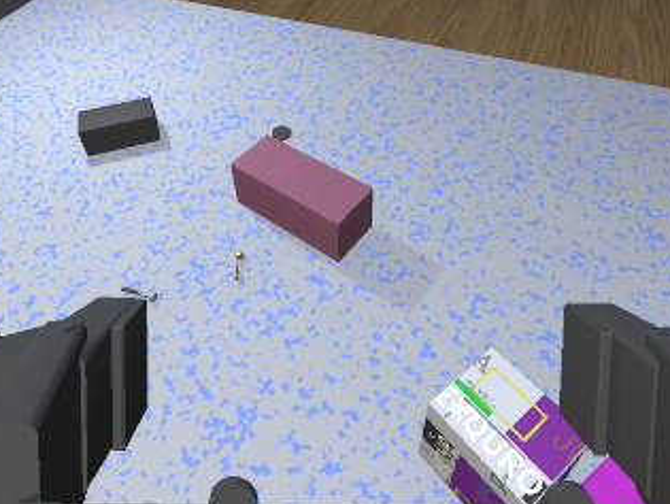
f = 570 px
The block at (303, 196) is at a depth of 47.3 cm.
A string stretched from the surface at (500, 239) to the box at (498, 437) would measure 21.5 cm.
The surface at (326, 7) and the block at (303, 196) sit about 194.9 cm from each other.
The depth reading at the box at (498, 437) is 33.2 cm.
